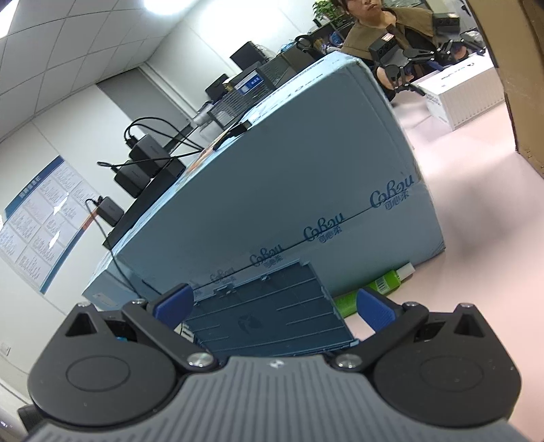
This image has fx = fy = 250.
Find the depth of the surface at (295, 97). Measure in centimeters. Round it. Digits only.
20
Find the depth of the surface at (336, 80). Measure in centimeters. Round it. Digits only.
18
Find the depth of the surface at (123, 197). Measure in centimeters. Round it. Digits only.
245
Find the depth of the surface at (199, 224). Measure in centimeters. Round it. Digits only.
31
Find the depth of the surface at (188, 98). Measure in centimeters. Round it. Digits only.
374
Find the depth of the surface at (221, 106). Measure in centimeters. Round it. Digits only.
243
